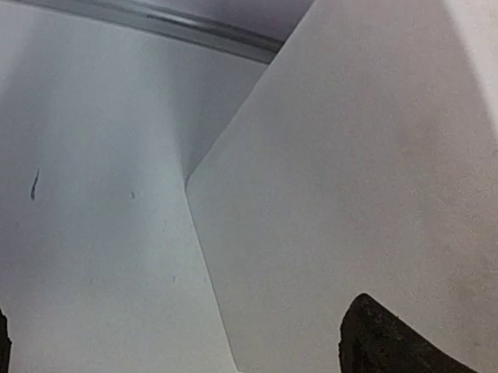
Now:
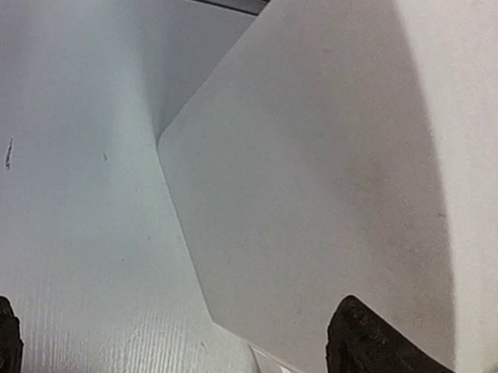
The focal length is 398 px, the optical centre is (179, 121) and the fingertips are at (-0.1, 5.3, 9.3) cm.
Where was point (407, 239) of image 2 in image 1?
[464, 194]
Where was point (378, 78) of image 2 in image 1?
[420, 41]
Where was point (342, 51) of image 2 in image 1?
[384, 27]
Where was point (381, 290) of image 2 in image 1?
[442, 261]
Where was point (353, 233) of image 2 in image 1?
[408, 208]
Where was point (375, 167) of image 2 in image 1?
[426, 127]
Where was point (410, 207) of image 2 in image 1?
[465, 156]
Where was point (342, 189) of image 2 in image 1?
[393, 164]
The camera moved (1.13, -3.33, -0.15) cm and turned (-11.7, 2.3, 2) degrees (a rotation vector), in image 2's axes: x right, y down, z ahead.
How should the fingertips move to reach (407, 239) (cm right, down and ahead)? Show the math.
Same point in image 1: (464, 194)
Lens distortion: large, but it has little effect on this depth
With the camera's turn undone = (464, 194) rotated by (11.7, -2.3, -2) degrees = (438, 102)
Disparity in y = 102 − 239 = -137 px
Pixels from centre = 102 − 121 = -19 px
Depth = (focal length × move down − pixels from centre × move ahead) ÷ disparity = (398 × (-3.33) − (-19) × (-0.15)) ÷ (-137) = (-1325.34 − 2.85) ÷ (-137) = -1328.19 ÷ (-137) = 9.7 cm
Right of the camera ≈ 6.5 cm
Down from the camera ≈ 3.4 cm
From the fingertips = (right, down, depth) − fingertips = (6.5, 3.4, 9.7) − (-0.1, 5.3, 9.3) = (6.6, -1.9, 0.4) cm
Between the fingers? no
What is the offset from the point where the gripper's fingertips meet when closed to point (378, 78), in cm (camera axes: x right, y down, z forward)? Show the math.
Same point in image 1: (420, 41)
Lens distortion: too large to triangulate
Estimated depth ≈ 9.4 cm
Right of the camera ≈ 5.2 cm
Down from the camera ≈ -1.1 cm
From the fingertips = (right, down, depth) − fingertips = (5.2, -1.1, 9.4) − (-0.1, 5.3, 9.3) = (5.3, -6.4, 0.1) cm
Between the fingers? no
